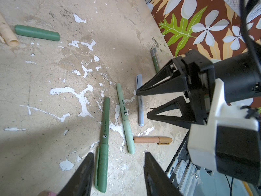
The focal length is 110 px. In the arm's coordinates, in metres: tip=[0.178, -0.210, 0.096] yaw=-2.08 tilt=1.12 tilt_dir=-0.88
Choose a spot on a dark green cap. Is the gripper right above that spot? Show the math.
Dark green cap: pixel (37, 33)
Spot straight below the gripper: (80, 162)
Offset right in the image ≈ -0.102 m
Offset up in the image ≈ 0.163 m
Image right, in the arm's axes = (cos(yaw), sin(yaw)) = (cos(-2.08), sin(-2.08)) = (-0.487, -0.873)
Image up, in the arm's axes = (-sin(yaw), cos(yaw)) = (0.873, -0.487)
Move = offset right · image right + offset up · image up = -0.102 · (-0.487, -0.873) + 0.163 · (0.873, -0.487) = (0.192, 0.010) m
New position = tip + move = (0.178, -0.210) + (0.192, 0.010) = (0.370, -0.200) m
Distance to move = √(0.192² + 0.010²) = 0.192 m
Lined up (within 0.02 m)? 0.192 ≥ 0.02, so no
